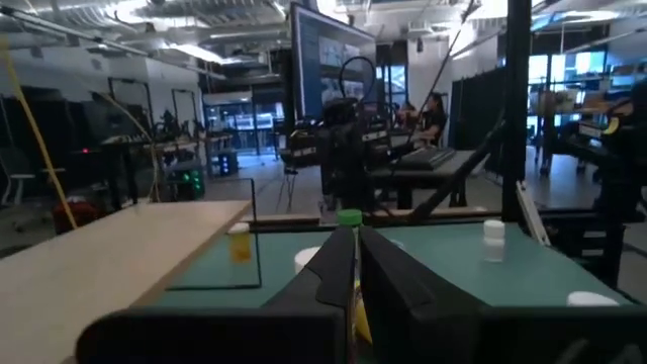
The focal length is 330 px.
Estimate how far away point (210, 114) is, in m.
5.01
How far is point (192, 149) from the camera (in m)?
4.81
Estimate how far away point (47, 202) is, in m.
3.85
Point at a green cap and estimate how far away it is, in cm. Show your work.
Pixel: (349, 216)
Opposite edges: (337, 217), (362, 217)
Size in the image = 362 - 337 = 25 px
True size: about 4.5 cm
Depth = focal length * true size / size in the image = 330 * 4.5 / 25 = 59.4 cm
